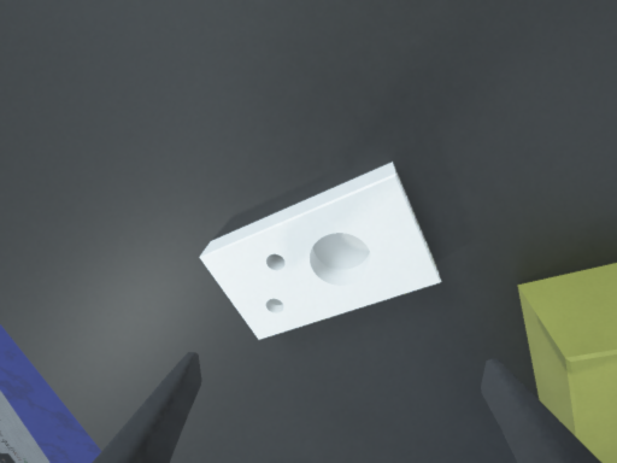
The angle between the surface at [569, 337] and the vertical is 0 deg.
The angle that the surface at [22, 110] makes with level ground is 0 deg.
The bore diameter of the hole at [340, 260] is 0.02 meters.
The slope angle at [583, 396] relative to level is 0 deg.
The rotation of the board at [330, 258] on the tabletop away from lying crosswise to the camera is 27 deg.
